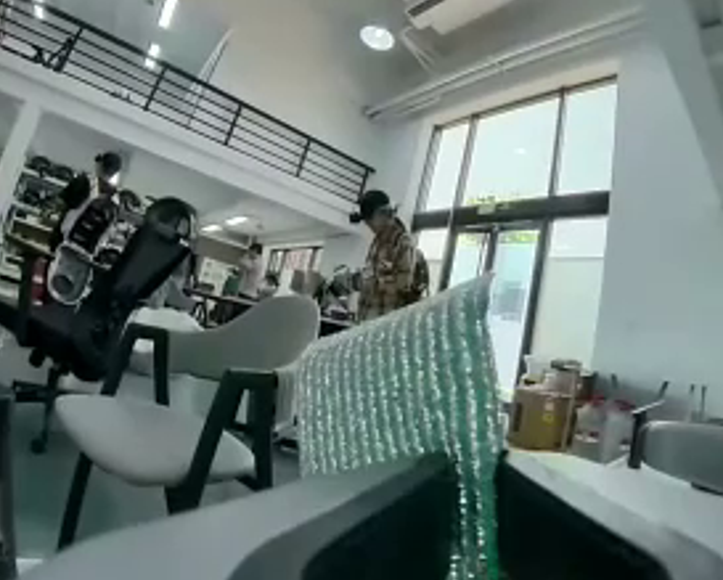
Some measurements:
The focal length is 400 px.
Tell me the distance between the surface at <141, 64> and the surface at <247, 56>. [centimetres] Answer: approx. 152.4 cm
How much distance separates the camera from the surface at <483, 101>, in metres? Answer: approx. 5.214 m
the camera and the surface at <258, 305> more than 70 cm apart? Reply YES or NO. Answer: YES
